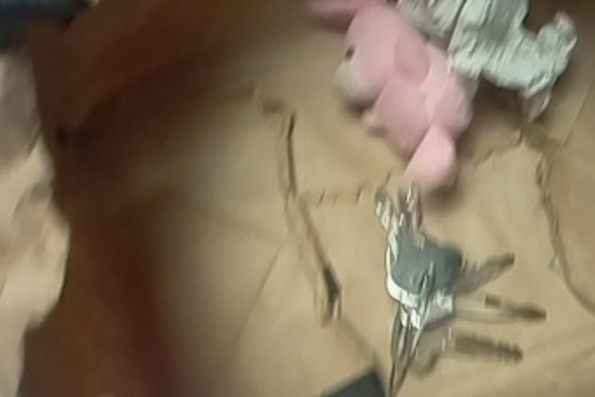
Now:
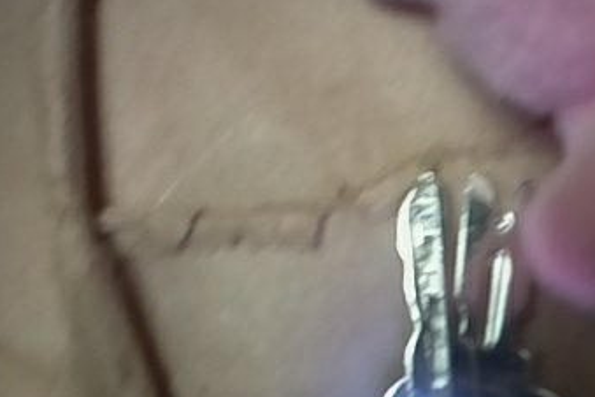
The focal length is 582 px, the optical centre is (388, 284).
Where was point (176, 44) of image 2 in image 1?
[314, 147]
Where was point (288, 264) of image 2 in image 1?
[350, 204]
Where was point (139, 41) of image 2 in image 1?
[304, 147]
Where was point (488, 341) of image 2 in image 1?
[408, 220]
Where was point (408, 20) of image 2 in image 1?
[378, 137]
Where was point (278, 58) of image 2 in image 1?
[343, 150]
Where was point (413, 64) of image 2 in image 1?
[381, 149]
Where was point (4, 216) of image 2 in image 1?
[266, 196]
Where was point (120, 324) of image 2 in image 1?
[302, 224]
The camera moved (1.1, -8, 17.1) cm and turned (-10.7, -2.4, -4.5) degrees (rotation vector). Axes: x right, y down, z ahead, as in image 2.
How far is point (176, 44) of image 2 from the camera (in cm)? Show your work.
Match in image 1: (314, 147)
Lens distortion: small
Corrected for the turn = (314, 147) rotated by (10.7, 2.4, 4.5) degrees = (351, 22)
Disparity in x = 351 - 176 = 175 px
Pixels from centre = 351 - 388 = -37 px
Depth = (focal length × move right - pixels from centre × move ahead) / disparity = (582 × 1.1 - (-37) × 17.1) / 175 = (640.2 - (-632.7)) / 175 = 1272.9 / 175 = 7.3 cm
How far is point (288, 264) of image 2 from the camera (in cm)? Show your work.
Match in image 1: (350, 204)
Lens distortion: small
Corrected for the turn = (350, 204) rotated by (10.7, 2.4, 4.5) degrees = (384, 87)
Disparity in y = 87 - 264 = -177 px
Pixels from centre = 87 - 284 = -197 px
Depth = (focal length × move down - pixels from centre × move ahead) / disparity = (582 × (-8) - (-197) × 17.1) / (-177) = (-4656 - (-3368.7)) / (-177) = -1287.3 / (-177) = 7.3 cm
